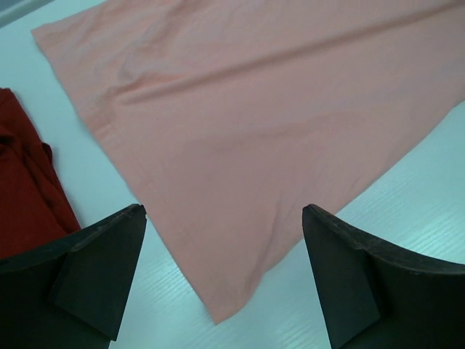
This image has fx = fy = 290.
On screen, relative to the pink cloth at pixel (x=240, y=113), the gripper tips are lower.
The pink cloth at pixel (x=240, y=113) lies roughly 8.3 inches from the fingertips.
